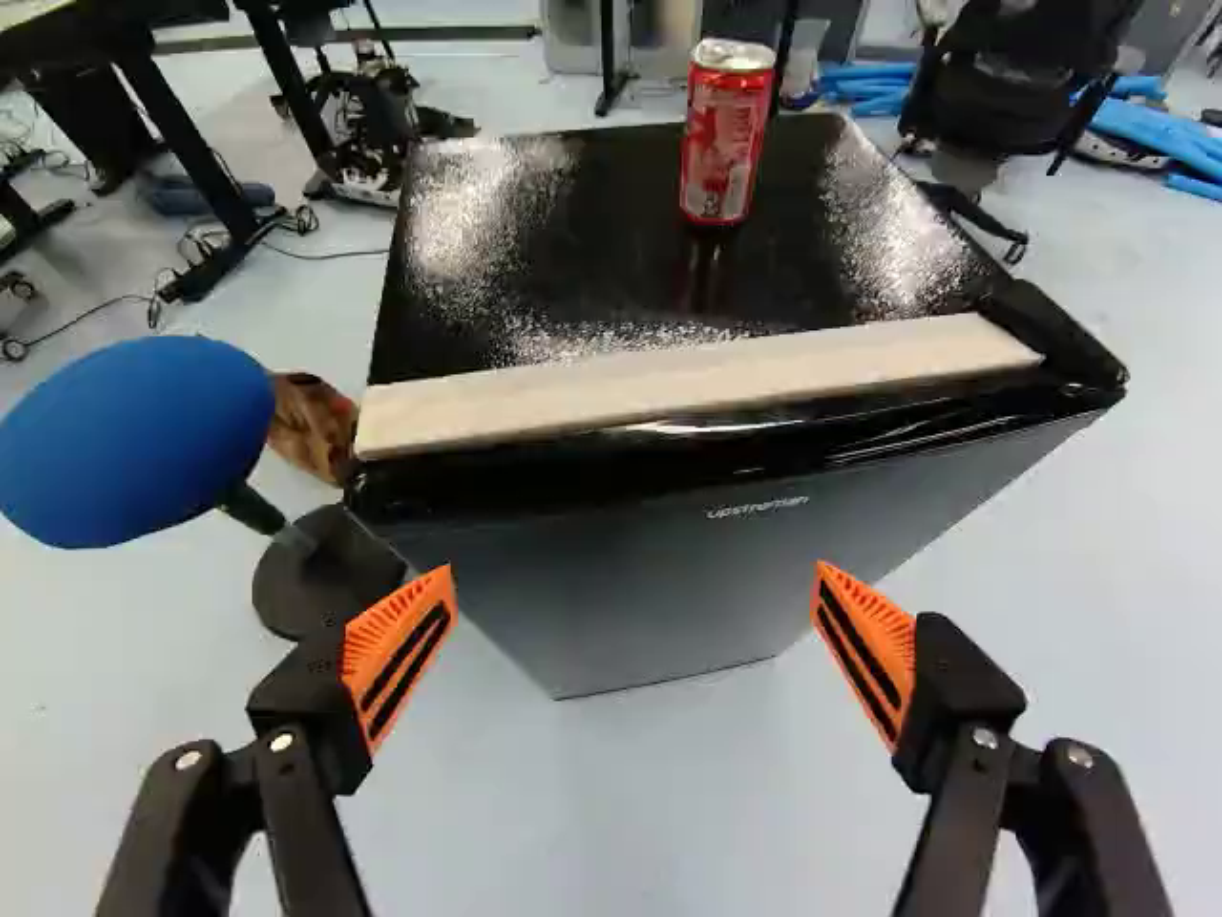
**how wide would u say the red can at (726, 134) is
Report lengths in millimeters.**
56 millimeters.

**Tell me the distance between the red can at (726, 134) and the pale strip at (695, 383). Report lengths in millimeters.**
188 millimeters.

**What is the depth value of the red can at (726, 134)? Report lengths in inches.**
12.5 inches.

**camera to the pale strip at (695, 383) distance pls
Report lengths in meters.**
0.280 meters.

